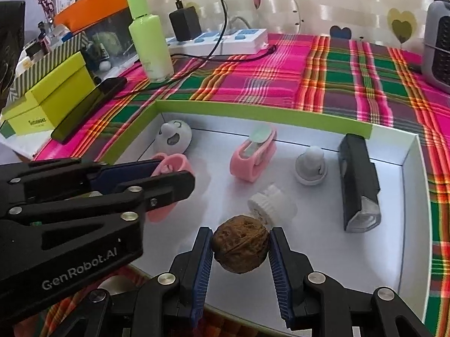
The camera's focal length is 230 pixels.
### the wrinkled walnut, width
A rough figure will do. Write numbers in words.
one inch

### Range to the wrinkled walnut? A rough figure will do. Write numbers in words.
four inches

